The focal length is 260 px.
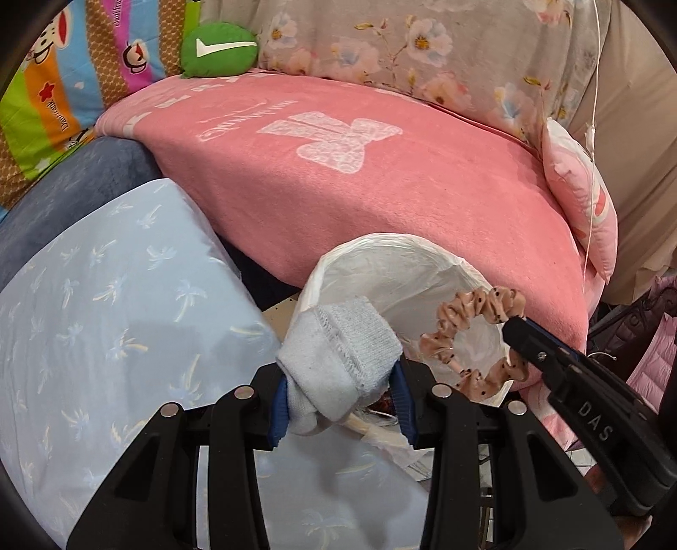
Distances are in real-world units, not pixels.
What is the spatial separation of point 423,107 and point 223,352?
830mm

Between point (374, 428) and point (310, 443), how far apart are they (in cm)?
5.5

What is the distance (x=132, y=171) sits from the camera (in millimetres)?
487

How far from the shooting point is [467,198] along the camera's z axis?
1.248ft

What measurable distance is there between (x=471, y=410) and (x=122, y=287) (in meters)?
0.35

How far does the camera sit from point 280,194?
0.38 meters

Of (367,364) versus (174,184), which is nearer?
(367,364)

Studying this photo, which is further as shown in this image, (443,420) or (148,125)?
(148,125)

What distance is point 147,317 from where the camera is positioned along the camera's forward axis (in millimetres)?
219

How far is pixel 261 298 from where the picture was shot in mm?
547

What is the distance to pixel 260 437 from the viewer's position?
64mm

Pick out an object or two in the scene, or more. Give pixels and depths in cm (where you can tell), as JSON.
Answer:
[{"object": "rolled pale grey sock", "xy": [339, 360], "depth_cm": 9.2}, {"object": "scrunchie", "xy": [478, 339], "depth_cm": 30.5}, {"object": "light blue pillow", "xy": [106, 305]}, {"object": "pink blanket", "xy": [381, 178], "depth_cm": 36.3}, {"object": "green check-mark cushion", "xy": [220, 51]}, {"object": "pink pillow", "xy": [584, 212]}]

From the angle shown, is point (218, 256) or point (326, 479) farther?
point (218, 256)

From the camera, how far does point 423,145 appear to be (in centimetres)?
47.2

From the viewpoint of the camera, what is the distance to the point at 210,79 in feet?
2.21

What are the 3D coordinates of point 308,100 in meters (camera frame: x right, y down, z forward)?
(-0.093, -0.460, 0.561)

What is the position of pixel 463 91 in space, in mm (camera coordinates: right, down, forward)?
(390, -606, 627)

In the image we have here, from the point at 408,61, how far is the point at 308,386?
3.150ft
